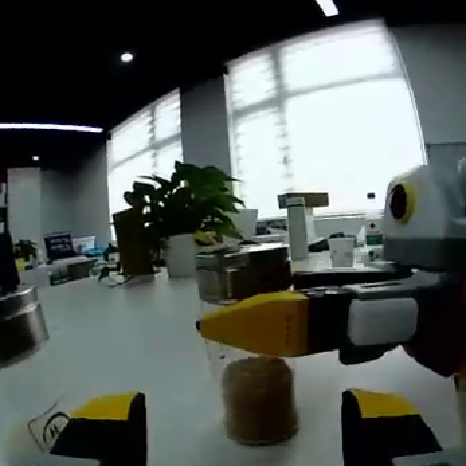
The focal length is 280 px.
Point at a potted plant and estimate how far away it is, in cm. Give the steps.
Pixel: (188, 204)
Edge pixels: (147, 235), (233, 194)
Size in pixels = sqrt((233 - 147)**2 + (235 - 194)**2) = 95 px
Physical size ~ 29.8 cm
Depth = focal length * physical size / size in pixels = 280 * 29.8 / 95 = 87.8 cm
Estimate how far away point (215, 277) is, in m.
0.142
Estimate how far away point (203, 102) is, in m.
2.564
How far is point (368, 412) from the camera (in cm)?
8.6
